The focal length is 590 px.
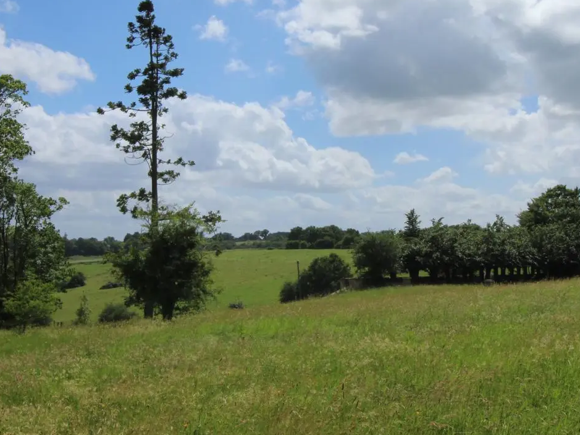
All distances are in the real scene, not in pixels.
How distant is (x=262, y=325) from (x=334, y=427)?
978cm

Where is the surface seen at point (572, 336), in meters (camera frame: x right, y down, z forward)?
(4.71, 1.98, 9.71)

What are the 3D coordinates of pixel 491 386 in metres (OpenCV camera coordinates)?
(2.39, 1.99, 6.93)

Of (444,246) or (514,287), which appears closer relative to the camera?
(514,287)

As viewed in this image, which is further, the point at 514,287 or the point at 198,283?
the point at 198,283

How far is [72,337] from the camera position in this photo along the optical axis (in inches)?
630

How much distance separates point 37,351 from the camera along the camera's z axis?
1297 centimetres

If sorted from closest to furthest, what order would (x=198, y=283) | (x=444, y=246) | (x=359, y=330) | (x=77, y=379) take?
(x=77, y=379), (x=359, y=330), (x=198, y=283), (x=444, y=246)

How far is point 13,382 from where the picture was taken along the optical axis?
845 cm

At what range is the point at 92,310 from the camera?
60.3m

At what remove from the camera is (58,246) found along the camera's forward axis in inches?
1739

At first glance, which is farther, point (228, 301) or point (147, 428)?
point (228, 301)

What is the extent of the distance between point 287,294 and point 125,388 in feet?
199

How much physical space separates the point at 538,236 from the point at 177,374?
136 ft

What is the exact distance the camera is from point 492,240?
43.8 m

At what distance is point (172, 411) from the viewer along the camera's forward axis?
6.29 m

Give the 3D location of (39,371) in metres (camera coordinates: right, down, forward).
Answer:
(-4.05, 2.49, 9.69)

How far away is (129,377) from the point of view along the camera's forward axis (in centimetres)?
856

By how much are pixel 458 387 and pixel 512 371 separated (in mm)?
1220

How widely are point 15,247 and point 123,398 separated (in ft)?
125

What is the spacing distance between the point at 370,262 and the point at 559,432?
4022 centimetres

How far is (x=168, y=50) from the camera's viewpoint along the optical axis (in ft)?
108

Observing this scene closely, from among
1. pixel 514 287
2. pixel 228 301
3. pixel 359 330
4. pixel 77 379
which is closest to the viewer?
pixel 77 379
